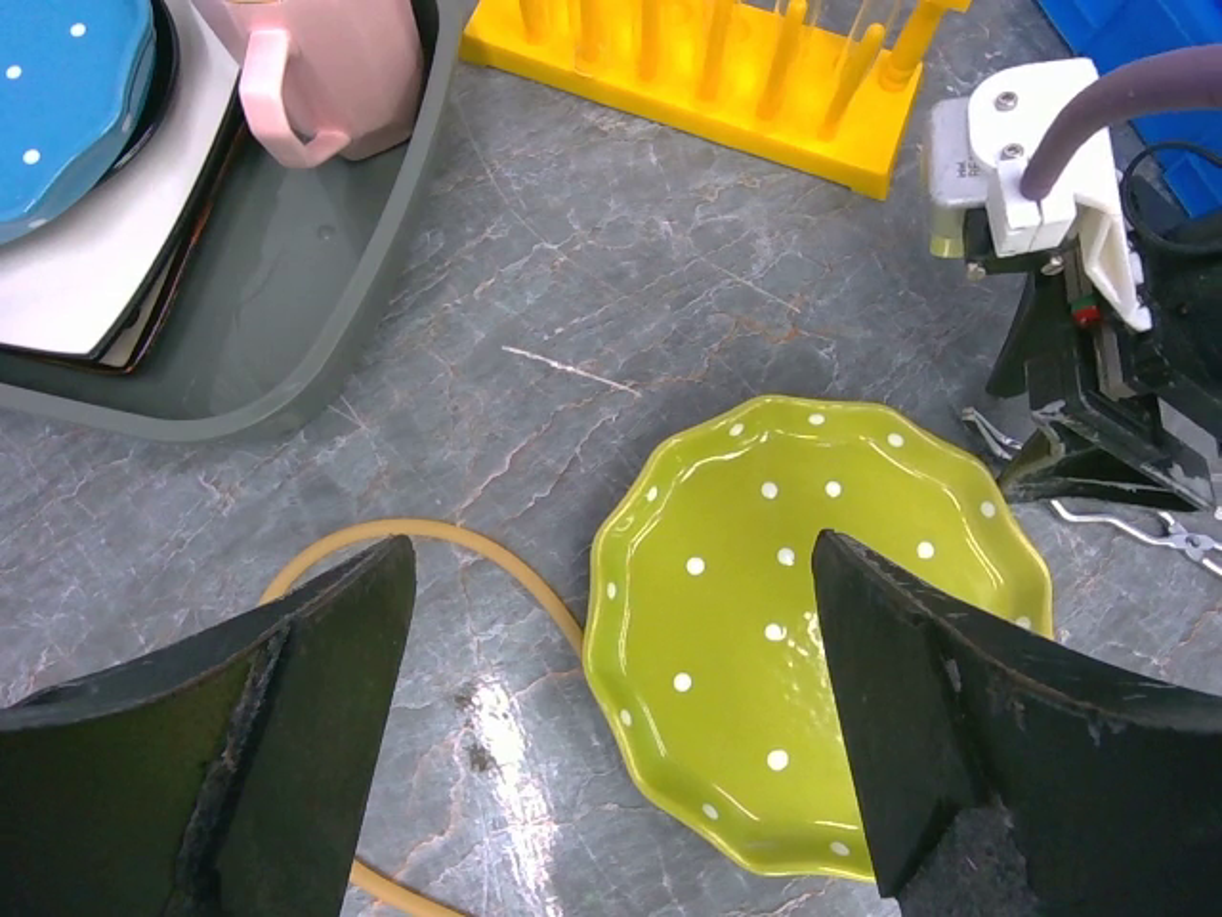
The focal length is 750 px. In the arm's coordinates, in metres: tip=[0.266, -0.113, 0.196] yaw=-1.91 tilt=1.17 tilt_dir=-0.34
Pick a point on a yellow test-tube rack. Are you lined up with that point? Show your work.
Yellow test-tube rack: at (757, 81)
Where the gripper would land if it went straight down: (617, 622)
Gap right in the picture ≈ 0.070 m
Gap up in the picture ≈ 0.267 m
Picture right, in the arm's axes = (cos(yaw), sin(yaw)) = (cos(-1.91), sin(-1.91)) = (-0.333, -0.943)
Picture up, in the arm's axes = (-sin(yaw), cos(yaw)) = (0.943, -0.333)
Move = gap right · picture right + gap up · picture up = 0.070 · (-0.333, -0.943) + 0.267 · (0.943, -0.333) = (0.228, -0.155) m
Target = tip + move = (0.266, -0.113) + (0.228, -0.155) = (0.494, -0.268) m
Length of the move = √(0.228² + (-0.155)²) = 0.276 m
Lined up (within 0.02 m)? 0.276 ≥ 0.02, so no
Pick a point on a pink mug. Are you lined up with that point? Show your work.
Pink mug: at (333, 67)
Where the gripper would land if it went straight down: (617, 622)
Gap right in the picture ≈ -0.117 m
Gap up in the picture ≈ 0.217 m
Picture right, in the arm's axes = (cos(yaw), sin(yaw)) = (cos(-1.91), sin(-1.91)) = (-0.333, -0.943)
Picture up, in the arm's axes = (-sin(yaw), cos(yaw)) = (0.943, -0.333)
Move = gap right · picture right + gap up · picture up = -0.117 · (-0.333, -0.943) + 0.217 · (0.943, -0.333) = (0.244, 0.038) m
Target = tip + move = (0.266, -0.113) + (0.244, 0.038) = (0.510, -0.075) m
Length of the move = √(0.244² + 0.038²) = 0.247 m
Lined up (within 0.02 m)? 0.247 ≥ 0.02, so no
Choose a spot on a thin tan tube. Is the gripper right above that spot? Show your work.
Thin tan tube: at (541, 593)
Where the gripper would land if it went straight down: (617, 622)
Gap right in the picture ≈ -0.033 m
Gap up in the picture ≈ 0.014 m
Picture right, in the arm's axes = (cos(yaw), sin(yaw)) = (cos(-1.91), sin(-1.91)) = (-0.333, -0.943)
Picture up, in the arm's axes = (-sin(yaw), cos(yaw)) = (0.943, -0.333)
Move = gap right · picture right + gap up · picture up = -0.033 · (-0.333, -0.943) + 0.014 · (0.943, -0.333) = (0.024, 0.026) m
Target = tip + move = (0.266, -0.113) + (0.024, 0.026) = (0.290, -0.087) m
Length of the move = √(0.024² + 0.026²) = 0.035 m
Lined up (within 0.02 m)? 0.035 ≥ 0.02, so no
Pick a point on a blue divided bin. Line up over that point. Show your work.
Blue divided bin: at (1114, 33)
Where the gripper would land if it went straight down: (617, 622)
Gap right in the picture ≈ 0.252 m
Gap up in the picture ≈ 0.290 m
Picture right, in the arm's axes = (cos(yaw), sin(yaw)) = (cos(-1.91), sin(-1.91)) = (-0.333, -0.943)
Picture up, in the arm's axes = (-sin(yaw), cos(yaw)) = (0.943, -0.333)
Move = gap right · picture right + gap up · picture up = 0.252 · (-0.333, -0.943) + 0.290 · (0.943, -0.333) = (0.190, -0.334) m
Target = tip + move = (0.266, -0.113) + (0.190, -0.334) = (0.456, -0.447) m
Length of the move = √(0.190² + (-0.334)²) = 0.384 m
Already lined up (within 0.02 m)? 0.384 ≥ 0.02, so no
